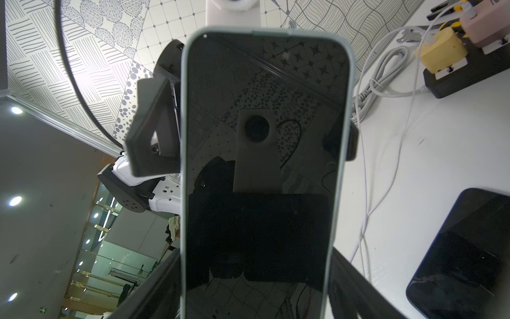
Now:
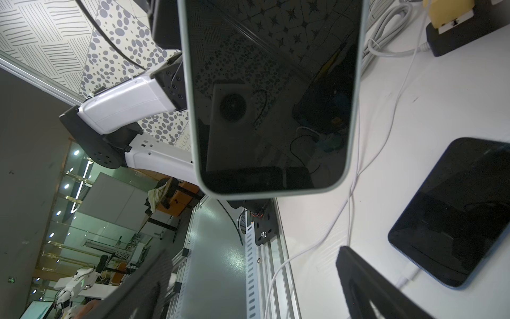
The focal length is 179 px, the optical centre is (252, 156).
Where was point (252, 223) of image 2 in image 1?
hidden
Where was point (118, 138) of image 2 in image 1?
[143, 187]
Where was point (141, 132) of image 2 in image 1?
[163, 178]
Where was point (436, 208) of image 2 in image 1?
[452, 264]
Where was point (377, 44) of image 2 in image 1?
[379, 84]
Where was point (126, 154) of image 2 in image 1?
[149, 200]
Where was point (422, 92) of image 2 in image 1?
[426, 134]
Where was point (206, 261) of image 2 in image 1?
hidden
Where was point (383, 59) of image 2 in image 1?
[385, 99]
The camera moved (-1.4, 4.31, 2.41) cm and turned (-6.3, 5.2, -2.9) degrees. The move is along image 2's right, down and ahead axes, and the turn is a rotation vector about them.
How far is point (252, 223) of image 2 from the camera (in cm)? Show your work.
In image 1: hidden, so can't triangulate
Depth ≈ 48.5 cm
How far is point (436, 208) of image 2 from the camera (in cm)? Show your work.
In image 1: (452, 264)
Lens distortion: small, but non-square pixels can throw off triangulation
Depth ≈ 20.2 cm
